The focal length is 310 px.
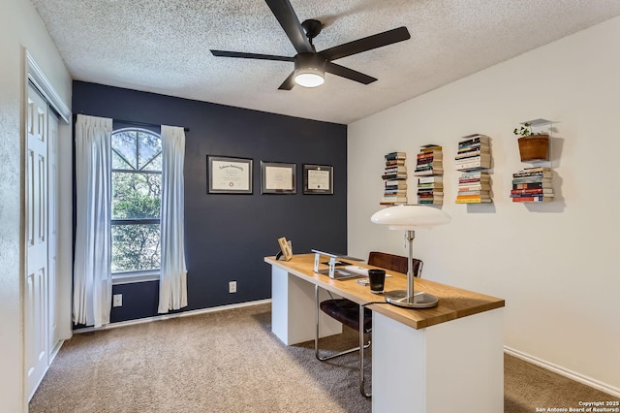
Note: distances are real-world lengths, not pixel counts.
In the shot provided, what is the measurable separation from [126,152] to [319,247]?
2.60 m

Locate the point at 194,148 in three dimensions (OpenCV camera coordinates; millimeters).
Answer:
(-1319, -657, 3551)

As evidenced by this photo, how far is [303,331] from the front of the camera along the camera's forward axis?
2.77 m

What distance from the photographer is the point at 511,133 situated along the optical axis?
101 inches

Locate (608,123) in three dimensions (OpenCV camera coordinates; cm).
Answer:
(195, -54, 203)

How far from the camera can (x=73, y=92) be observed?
118 inches

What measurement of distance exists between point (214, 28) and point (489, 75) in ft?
7.55

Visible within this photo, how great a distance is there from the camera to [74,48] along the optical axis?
243 centimetres

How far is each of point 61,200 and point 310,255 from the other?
232cm

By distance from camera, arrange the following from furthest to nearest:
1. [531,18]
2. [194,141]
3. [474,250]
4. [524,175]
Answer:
[194,141], [474,250], [524,175], [531,18]

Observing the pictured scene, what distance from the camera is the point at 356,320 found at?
209 cm

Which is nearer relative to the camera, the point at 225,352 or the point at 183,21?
the point at 183,21

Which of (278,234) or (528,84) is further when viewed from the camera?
(278,234)

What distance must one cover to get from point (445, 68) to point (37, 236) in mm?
3448

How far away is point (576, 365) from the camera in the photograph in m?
2.17

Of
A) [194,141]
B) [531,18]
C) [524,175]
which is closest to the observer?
[531,18]

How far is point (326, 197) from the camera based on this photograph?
4.43 metres

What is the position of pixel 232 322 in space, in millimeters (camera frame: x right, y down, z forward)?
(-807, 1213, 3264)

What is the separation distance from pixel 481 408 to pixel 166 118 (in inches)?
143

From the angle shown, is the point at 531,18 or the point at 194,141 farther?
the point at 194,141

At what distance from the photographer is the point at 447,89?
10.2 ft

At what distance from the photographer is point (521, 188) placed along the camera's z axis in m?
2.41

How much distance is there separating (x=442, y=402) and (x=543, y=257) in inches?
63.2
